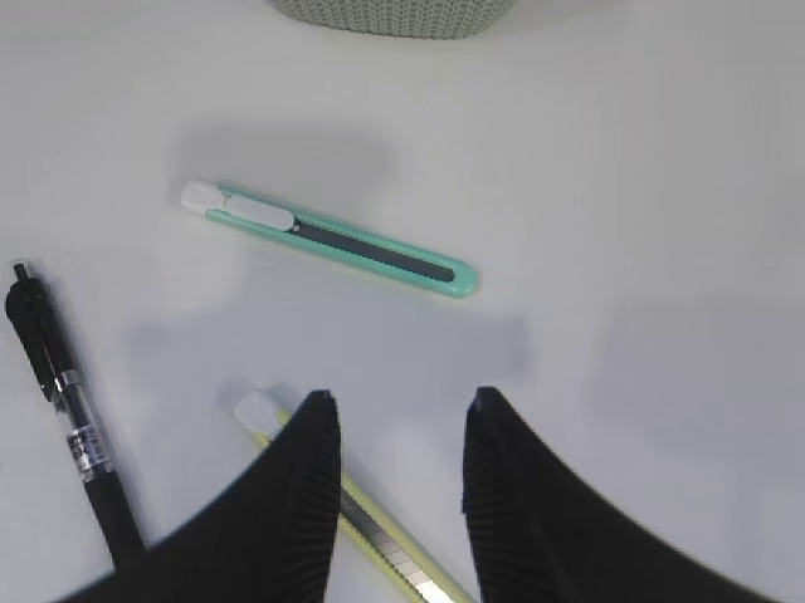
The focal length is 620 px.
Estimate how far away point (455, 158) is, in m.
0.279
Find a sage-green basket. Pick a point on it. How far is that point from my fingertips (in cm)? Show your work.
Where the fingertips would meet: at (399, 406), depth: about 12.1 cm
Sage-green basket: at (450, 24), depth: about 27.8 cm
Ahead = object depth - fingertip depth = 27.8 - 12.1 = 15.7 cm
Right of the fingertips: about 2.2 cm
Down from the fingertips: about -13.9 cm
Distance = sqrt(ahead^2 + right^2 + down^2) = sqrt(15.7^2 + 2.2^2 + (-13.9)^2) = 21.1 cm
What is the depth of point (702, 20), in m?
0.302
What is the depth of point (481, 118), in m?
0.285
